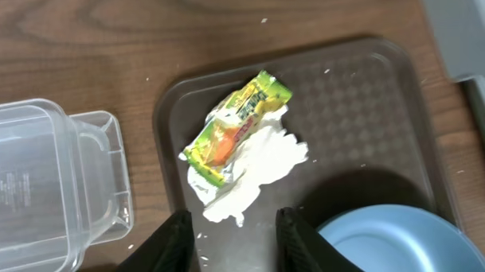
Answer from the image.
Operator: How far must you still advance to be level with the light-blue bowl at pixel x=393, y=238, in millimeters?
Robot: 131 millimeters from the fingertips.
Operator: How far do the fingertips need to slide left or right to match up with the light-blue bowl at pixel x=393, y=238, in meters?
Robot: Approximately 0.180 meters right.
